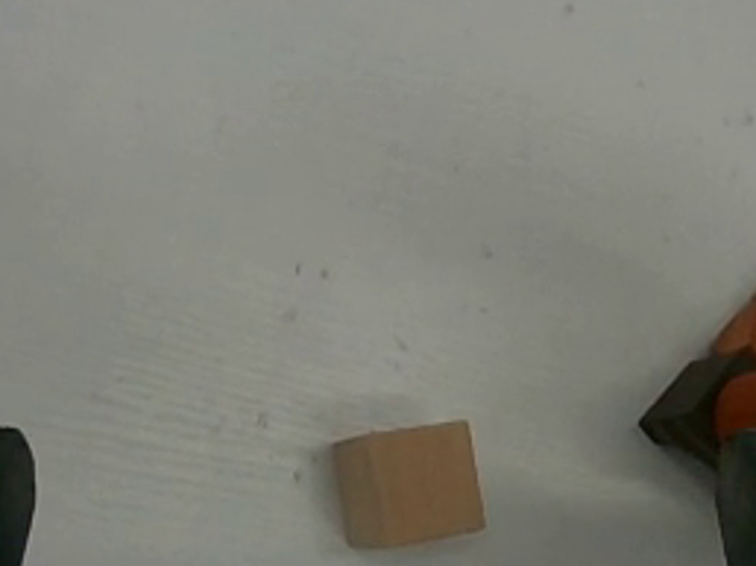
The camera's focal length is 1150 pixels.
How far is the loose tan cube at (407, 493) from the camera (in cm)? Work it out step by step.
Physical size ≈ 3.1 cm
Endpoints: (397, 428), (415, 544)
Size in the image = sqrt((415 - 397)^2 + (544 - 428)^2) = 117 px
Depth = focal length * physical size / size in the image = 1150 * 3.1 / 117 = 30.5 cm
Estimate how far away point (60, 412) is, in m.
0.299
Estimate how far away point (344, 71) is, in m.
0.345
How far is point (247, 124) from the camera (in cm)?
33.1
